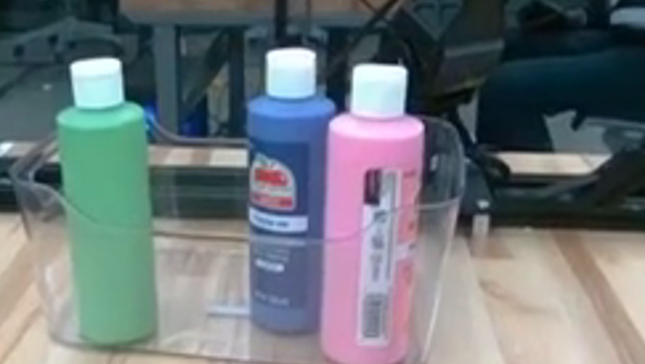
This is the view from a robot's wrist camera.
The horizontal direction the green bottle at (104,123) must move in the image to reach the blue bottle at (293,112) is right.
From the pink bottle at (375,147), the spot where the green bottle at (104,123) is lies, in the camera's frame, 138 mm left, 18 mm up and 40 mm forward.
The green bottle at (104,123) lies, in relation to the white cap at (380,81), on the left side of it in the image.
